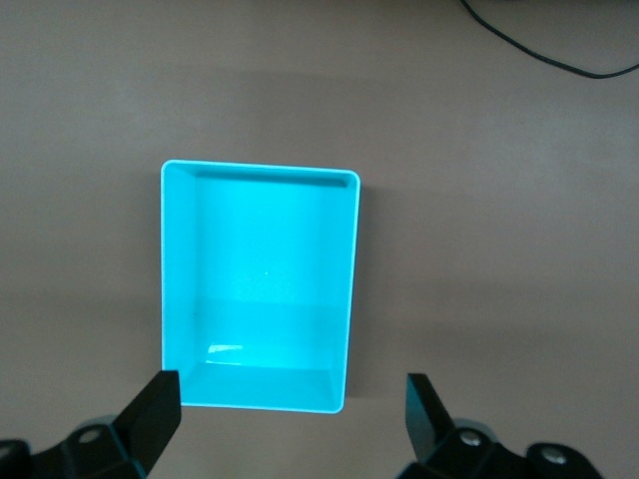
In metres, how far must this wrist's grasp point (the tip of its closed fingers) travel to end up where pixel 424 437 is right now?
0.06

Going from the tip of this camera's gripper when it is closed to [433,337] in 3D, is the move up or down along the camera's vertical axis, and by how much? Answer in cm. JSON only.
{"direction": "down", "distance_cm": 7.9}

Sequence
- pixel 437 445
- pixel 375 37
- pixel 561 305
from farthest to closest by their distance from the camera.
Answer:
pixel 561 305
pixel 375 37
pixel 437 445

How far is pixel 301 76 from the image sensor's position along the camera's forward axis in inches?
19.80

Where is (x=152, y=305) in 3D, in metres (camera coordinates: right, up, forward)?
(-0.241, -0.092, 0.546)

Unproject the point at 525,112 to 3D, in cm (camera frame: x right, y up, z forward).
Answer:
(27.0, 17.1, 50.9)

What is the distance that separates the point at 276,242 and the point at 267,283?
2.39 inches

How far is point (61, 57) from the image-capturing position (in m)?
0.50

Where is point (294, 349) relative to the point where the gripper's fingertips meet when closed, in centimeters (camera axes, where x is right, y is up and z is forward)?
(-3.0, -10.0, 40.2)

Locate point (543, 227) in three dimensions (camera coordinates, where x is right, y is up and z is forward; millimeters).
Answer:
(305, 19, 529)

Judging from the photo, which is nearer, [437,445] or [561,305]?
[437,445]

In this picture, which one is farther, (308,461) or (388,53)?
(308,461)

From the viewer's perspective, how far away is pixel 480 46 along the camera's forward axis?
1.637 feet

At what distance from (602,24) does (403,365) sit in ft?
1.72

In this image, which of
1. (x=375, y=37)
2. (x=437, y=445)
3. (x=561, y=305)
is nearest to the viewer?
(x=437, y=445)

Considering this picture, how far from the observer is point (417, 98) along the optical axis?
19.96 inches

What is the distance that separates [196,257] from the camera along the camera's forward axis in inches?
21.30

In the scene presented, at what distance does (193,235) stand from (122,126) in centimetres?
17.0

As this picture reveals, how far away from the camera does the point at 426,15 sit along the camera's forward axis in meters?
0.49

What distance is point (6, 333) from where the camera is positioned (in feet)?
1.80

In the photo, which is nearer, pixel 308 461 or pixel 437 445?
pixel 437 445

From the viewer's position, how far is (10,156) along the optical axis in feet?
1.68

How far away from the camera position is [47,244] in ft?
1.74

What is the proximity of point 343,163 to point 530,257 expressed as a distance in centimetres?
29.2

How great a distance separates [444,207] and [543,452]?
454 millimetres

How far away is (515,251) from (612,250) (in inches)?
5.36

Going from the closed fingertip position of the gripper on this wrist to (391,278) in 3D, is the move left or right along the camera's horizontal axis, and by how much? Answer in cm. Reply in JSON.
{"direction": "right", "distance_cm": 10.8}
